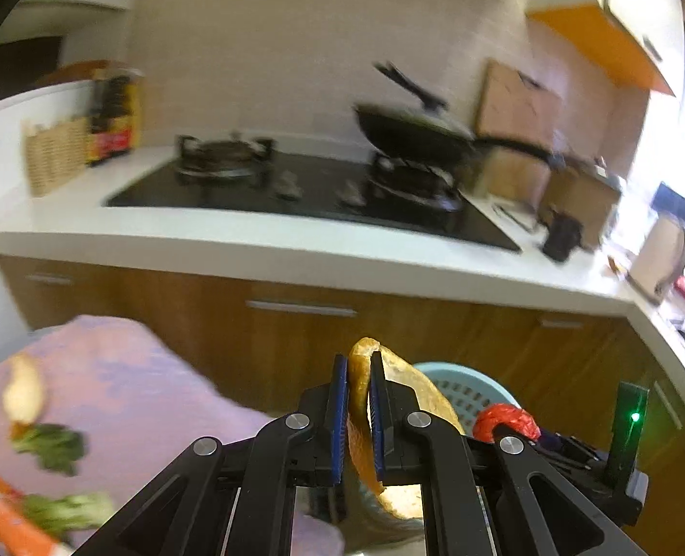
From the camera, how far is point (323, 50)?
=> About 64.2 centimeters from the camera.
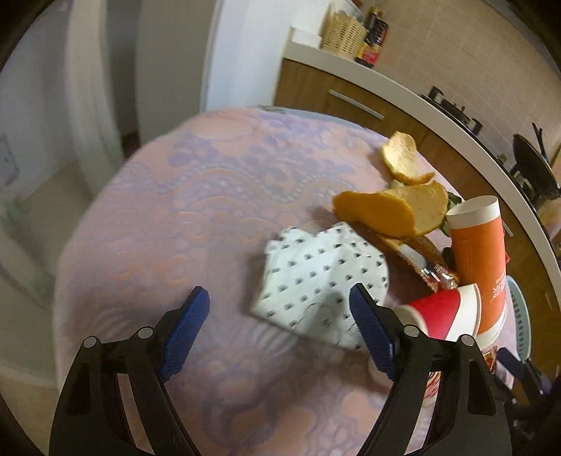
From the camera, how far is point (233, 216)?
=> About 15.5 centimeters from the camera.
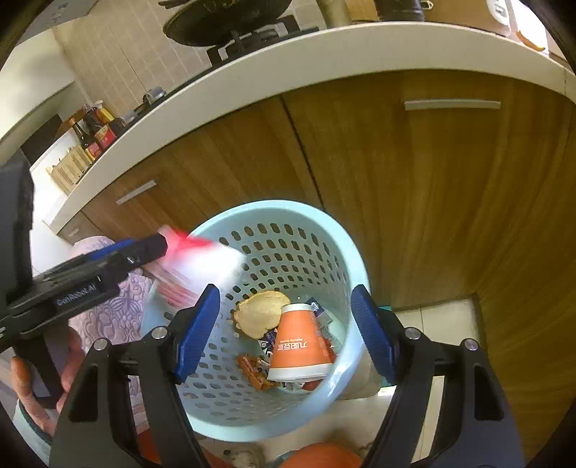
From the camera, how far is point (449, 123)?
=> About 18.5 centimeters from the camera.
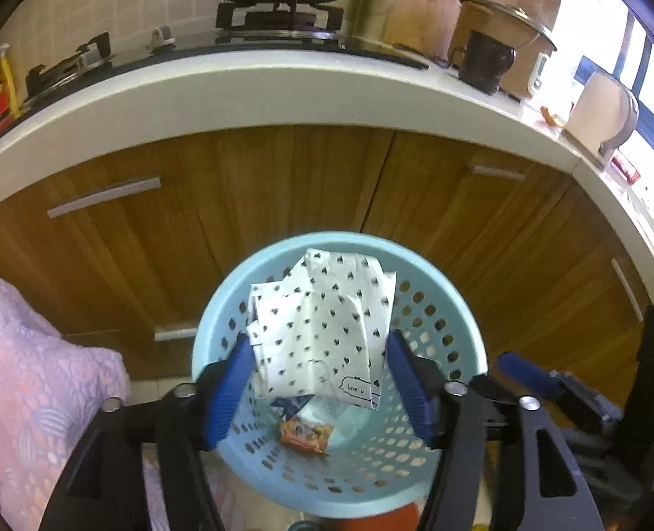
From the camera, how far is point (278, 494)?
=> About 13.2 centimeters from the camera.
